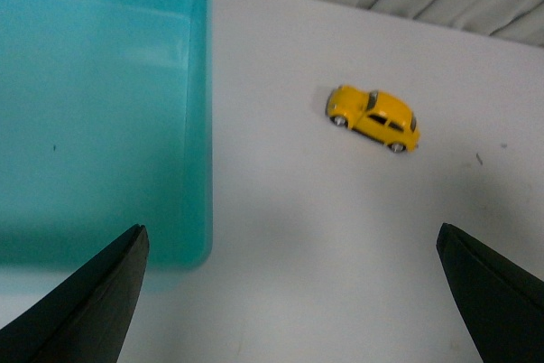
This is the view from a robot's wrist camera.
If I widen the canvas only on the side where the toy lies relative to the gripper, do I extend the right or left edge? right
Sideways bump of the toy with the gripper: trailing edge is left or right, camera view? left
